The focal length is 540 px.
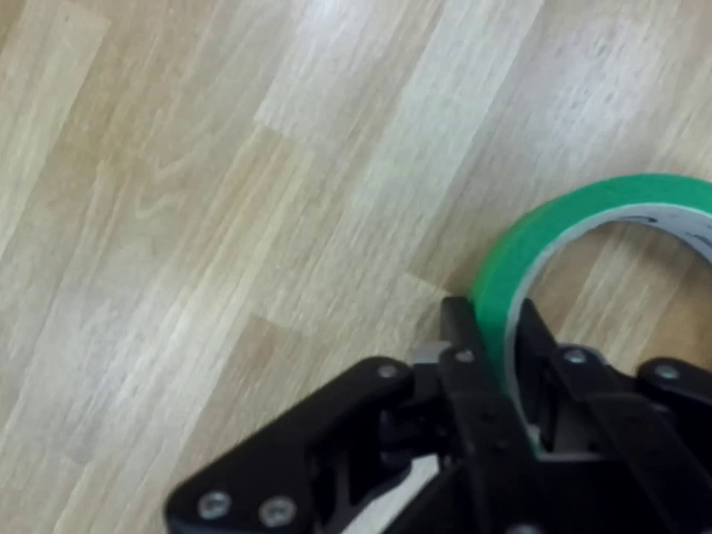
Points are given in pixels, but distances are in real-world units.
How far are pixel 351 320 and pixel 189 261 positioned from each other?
57 millimetres

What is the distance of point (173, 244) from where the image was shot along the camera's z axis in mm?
183

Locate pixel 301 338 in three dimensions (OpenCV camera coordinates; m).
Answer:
(-0.018, 0.024, 0.182)

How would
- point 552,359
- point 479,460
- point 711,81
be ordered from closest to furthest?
point 479,460, point 552,359, point 711,81

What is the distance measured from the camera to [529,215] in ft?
0.534

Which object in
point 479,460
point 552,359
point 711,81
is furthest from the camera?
point 711,81

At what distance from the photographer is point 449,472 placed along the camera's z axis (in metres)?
0.093

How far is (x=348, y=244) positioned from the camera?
179 mm

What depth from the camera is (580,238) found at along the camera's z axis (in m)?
0.175

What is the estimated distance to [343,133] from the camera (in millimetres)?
178

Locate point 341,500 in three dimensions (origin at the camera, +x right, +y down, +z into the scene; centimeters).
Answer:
(-0.3, 4.5, 10.4)

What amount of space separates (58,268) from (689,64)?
216 millimetres

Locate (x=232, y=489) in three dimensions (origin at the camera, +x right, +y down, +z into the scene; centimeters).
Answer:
(-1.9, 3.5, 8.7)

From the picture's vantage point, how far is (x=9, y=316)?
188 millimetres

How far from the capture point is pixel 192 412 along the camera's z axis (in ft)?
0.609

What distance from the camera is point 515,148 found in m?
0.175

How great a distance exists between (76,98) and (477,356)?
151 mm

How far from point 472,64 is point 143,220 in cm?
11.9

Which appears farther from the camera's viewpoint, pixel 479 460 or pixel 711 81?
pixel 711 81

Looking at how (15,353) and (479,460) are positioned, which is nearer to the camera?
(479,460)

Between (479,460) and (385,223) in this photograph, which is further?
(385,223)

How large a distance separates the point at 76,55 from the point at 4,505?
151 mm

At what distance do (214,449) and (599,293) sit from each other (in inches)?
5.46
